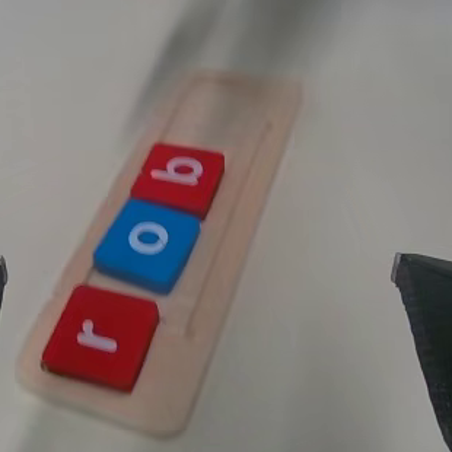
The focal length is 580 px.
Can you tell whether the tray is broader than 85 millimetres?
no

